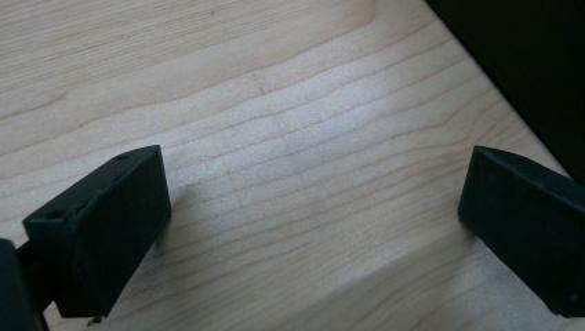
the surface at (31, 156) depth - 4 inches
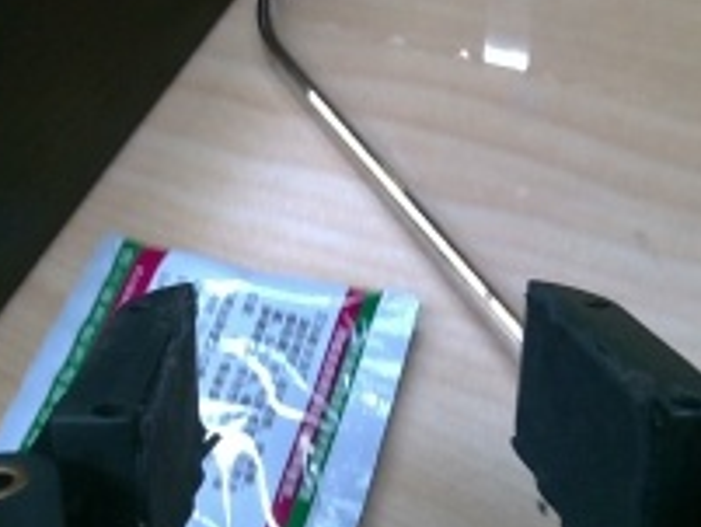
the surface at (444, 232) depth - 7 inches
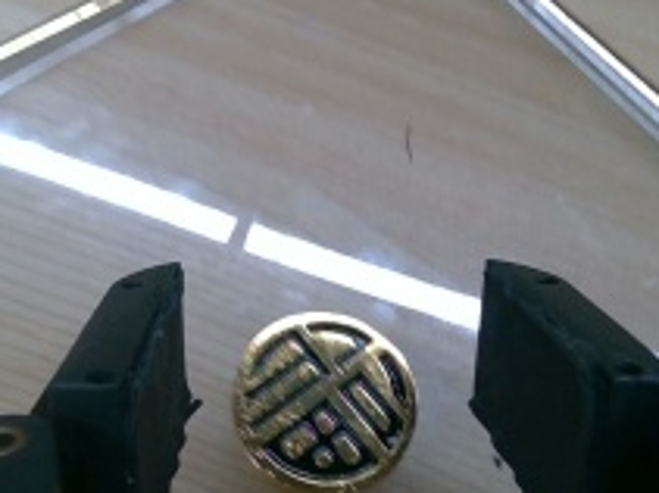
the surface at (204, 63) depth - 7 inches
